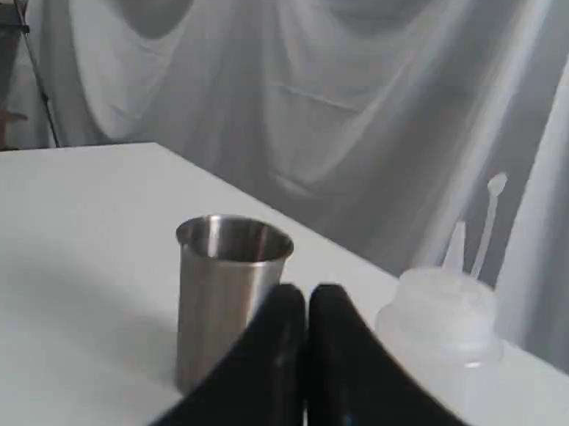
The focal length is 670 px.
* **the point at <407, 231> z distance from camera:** 163.1cm
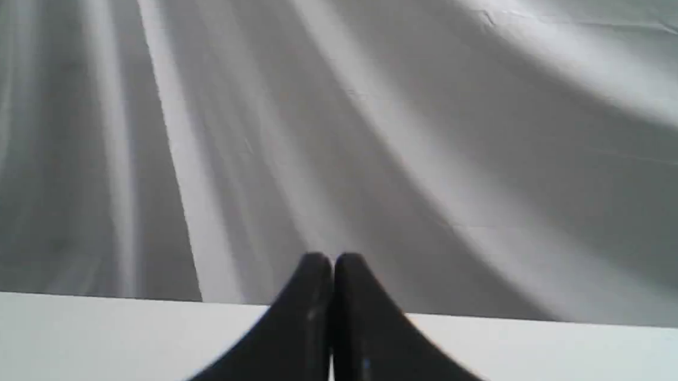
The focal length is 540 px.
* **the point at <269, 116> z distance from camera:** 130.2cm
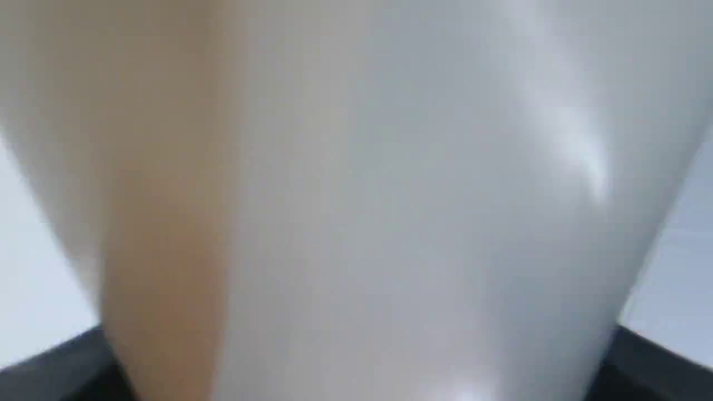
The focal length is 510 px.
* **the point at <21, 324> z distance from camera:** 33.2cm
